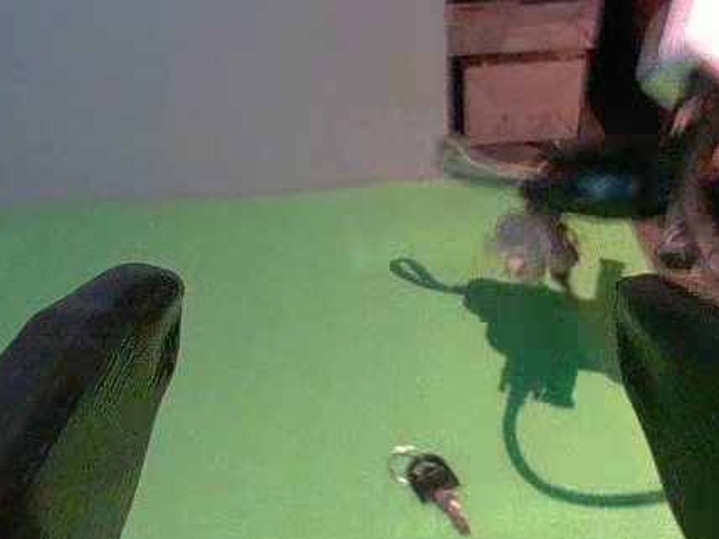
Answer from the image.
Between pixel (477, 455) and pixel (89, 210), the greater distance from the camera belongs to pixel (89, 210).
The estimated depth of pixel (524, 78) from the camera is 38.6 in.
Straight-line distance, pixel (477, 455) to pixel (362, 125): 9.9 in.
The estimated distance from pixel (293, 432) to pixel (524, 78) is 30.6 in.
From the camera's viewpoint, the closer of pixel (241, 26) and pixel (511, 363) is pixel (511, 363).
